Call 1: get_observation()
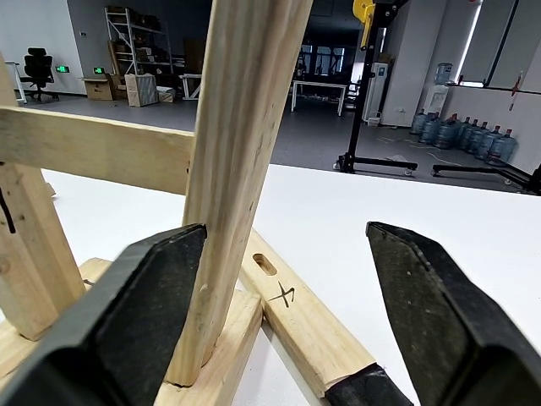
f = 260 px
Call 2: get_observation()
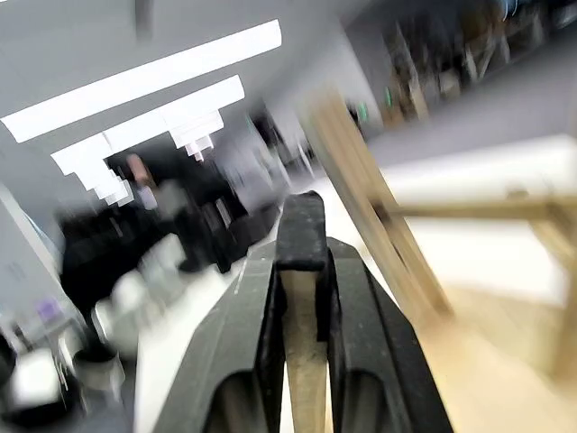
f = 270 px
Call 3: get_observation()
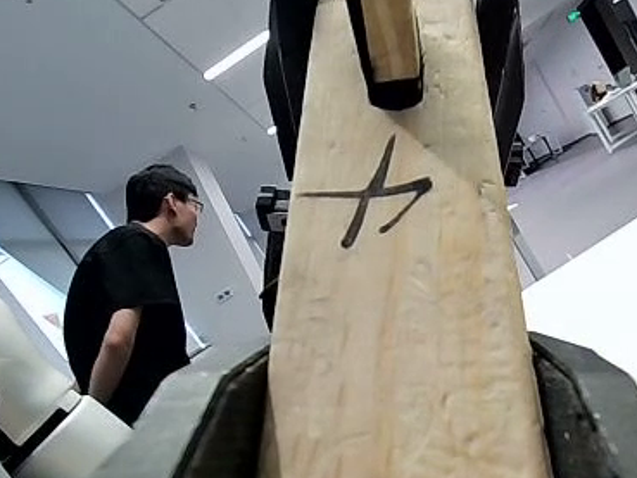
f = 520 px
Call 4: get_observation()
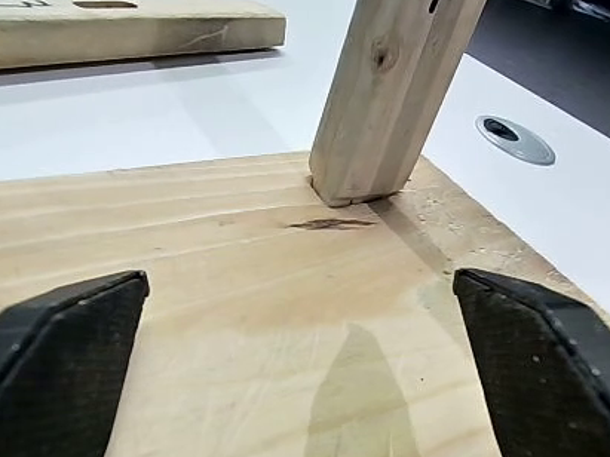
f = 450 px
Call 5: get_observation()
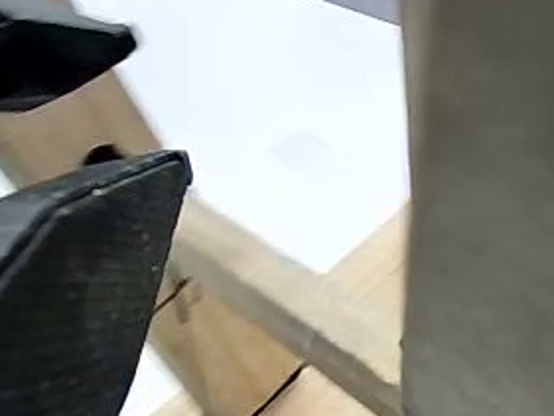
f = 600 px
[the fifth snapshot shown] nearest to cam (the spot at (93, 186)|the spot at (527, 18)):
spot at (527, 18)
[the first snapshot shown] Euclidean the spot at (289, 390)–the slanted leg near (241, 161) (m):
0.140
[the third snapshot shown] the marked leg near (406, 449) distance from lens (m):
0.071
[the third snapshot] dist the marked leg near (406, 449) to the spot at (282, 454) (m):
0.018
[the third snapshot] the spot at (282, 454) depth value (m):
0.075
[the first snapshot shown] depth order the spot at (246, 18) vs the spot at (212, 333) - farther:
spot at (212, 333)
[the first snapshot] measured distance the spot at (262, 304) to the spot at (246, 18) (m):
0.171
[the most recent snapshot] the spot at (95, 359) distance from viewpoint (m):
0.080
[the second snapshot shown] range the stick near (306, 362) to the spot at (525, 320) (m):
0.205
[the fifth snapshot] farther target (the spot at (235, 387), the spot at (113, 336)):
spot at (235, 387)
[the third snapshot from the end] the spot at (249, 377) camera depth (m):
0.079
